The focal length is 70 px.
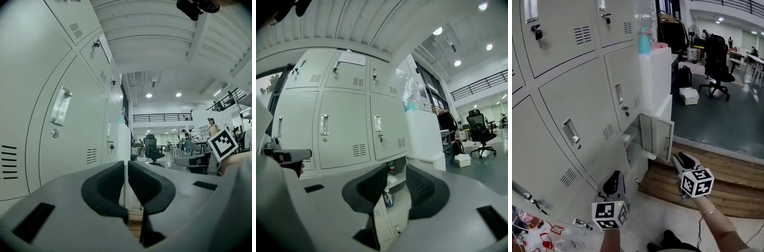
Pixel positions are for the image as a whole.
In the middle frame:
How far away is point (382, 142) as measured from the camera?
462 millimetres

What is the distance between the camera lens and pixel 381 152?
1.446 feet

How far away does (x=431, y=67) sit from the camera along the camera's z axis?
312.5 centimetres

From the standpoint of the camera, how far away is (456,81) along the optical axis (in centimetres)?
334.9

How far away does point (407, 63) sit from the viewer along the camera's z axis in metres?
1.932

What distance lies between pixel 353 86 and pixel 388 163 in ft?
2.431

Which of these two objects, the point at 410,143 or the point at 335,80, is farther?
the point at 410,143

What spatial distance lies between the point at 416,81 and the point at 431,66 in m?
3.336

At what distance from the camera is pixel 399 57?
48.40 inches

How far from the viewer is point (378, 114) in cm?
49.8

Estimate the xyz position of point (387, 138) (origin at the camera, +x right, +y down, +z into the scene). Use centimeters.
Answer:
(3.3, 8.0, 48.6)

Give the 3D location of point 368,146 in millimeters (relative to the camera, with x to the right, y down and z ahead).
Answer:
(-81, 122, 433)

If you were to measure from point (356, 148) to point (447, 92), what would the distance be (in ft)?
20.590

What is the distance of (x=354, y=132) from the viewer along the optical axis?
1.366ft

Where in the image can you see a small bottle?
(389,198)

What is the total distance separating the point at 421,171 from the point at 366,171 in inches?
2.58

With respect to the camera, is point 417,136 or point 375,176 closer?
point 375,176

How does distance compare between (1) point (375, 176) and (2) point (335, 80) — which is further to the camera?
(2) point (335, 80)
